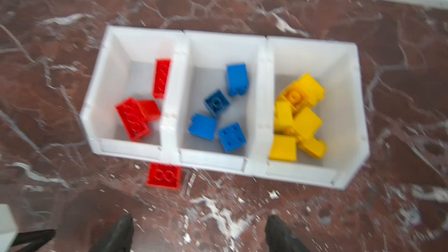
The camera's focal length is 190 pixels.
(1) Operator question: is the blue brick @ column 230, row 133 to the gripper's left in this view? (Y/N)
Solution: N
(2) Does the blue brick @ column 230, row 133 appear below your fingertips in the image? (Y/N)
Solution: N.
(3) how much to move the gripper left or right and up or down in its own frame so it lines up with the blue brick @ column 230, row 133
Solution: Go 0.051 m right and 0.056 m down.
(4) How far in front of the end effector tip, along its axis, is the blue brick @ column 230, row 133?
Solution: 0.168 m more.
